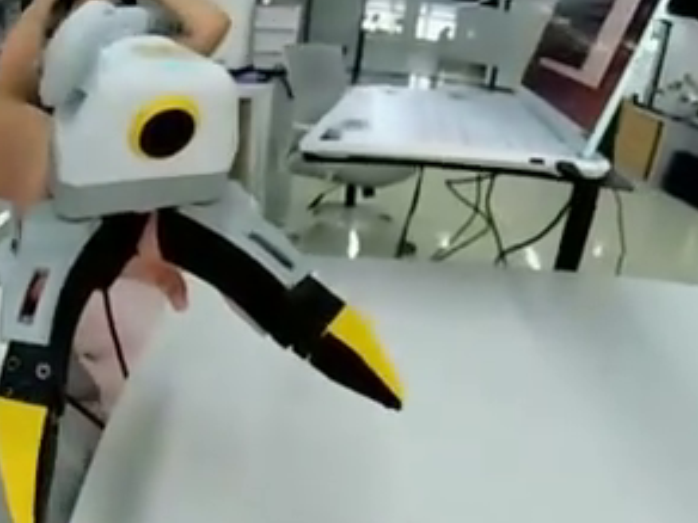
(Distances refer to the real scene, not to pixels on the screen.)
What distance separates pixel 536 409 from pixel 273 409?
185mm

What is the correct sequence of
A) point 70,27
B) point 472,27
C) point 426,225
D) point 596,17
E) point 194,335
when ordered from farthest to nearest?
point 472,27 → point 426,225 → point 596,17 → point 194,335 → point 70,27

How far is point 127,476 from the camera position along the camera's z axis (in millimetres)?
260

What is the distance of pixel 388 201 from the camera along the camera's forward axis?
258.0 centimetres

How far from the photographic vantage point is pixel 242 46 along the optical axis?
4914 millimetres

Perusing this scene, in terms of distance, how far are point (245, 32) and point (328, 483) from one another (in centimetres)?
536.7

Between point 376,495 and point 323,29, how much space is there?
5245mm

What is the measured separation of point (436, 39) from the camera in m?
4.673

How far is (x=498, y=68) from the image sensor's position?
15.132ft

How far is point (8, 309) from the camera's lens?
0.503 ft

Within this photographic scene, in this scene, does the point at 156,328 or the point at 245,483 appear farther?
the point at 156,328

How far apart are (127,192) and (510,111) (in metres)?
0.488

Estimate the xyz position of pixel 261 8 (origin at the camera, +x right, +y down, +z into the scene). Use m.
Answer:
(-0.977, -2.678, 4.812)

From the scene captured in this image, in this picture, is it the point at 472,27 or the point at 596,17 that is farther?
the point at 472,27

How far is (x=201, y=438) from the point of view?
29.4 cm

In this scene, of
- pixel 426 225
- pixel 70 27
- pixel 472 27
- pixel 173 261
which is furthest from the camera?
pixel 472 27

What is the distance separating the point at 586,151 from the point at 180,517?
40.3cm

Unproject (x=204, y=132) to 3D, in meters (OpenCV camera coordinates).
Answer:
(-0.056, -0.050, 0.185)

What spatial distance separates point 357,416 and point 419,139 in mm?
239

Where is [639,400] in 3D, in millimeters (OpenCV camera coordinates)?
(230, 104, 344)

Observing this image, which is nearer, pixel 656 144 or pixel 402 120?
pixel 402 120

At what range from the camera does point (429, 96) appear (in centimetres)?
62.3

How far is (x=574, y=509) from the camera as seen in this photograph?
24.8 cm
